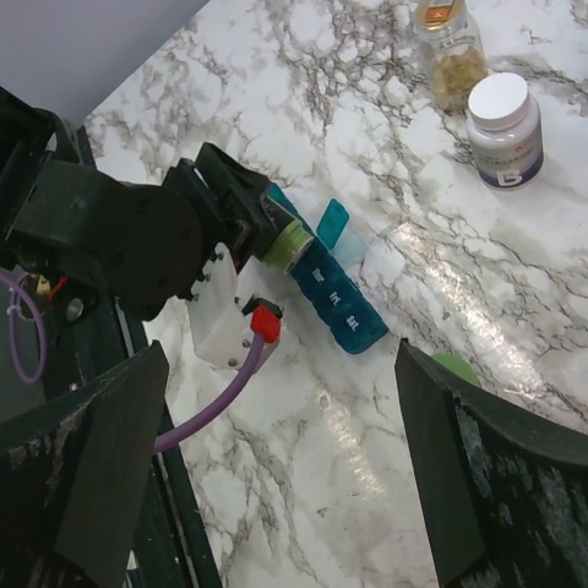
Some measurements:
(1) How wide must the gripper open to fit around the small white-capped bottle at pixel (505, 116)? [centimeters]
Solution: 4.8
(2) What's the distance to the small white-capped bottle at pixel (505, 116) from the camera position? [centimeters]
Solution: 32.1
